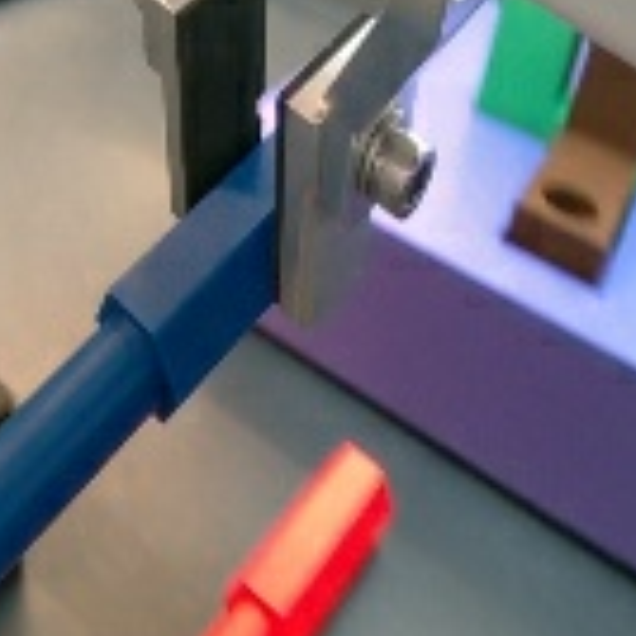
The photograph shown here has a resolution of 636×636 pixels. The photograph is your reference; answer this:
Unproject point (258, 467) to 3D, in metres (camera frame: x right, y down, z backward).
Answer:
(-0.020, 0.037, -0.241)

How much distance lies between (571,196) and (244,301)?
0.516ft

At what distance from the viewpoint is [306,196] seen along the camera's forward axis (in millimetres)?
135

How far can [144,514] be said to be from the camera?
21.8 centimetres

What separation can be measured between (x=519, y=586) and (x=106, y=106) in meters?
0.274

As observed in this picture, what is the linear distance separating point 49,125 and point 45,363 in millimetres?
144

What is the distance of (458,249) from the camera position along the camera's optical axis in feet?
0.804

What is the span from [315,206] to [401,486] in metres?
0.131

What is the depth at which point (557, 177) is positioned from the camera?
0.269m

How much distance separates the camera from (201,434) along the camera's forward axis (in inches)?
9.65

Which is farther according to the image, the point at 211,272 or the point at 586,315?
the point at 586,315

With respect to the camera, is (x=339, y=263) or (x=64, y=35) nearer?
(x=339, y=263)

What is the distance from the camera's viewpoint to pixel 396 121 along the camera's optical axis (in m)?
0.132

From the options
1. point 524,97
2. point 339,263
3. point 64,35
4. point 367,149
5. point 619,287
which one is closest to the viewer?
point 367,149

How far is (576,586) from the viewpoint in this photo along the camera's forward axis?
23.8cm

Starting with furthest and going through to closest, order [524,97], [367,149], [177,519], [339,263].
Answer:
1. [524,97]
2. [177,519]
3. [339,263]
4. [367,149]

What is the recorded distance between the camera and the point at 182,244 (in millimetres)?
143

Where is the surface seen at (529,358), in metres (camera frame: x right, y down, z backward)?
(0.064, 0.010, -0.236)

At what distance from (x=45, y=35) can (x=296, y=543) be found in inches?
12.96

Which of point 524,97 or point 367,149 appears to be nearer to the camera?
point 367,149

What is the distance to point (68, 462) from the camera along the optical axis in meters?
0.125

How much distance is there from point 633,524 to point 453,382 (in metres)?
0.063

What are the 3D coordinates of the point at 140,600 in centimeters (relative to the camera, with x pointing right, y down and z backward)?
(-4.9, 5.9, -19.9)
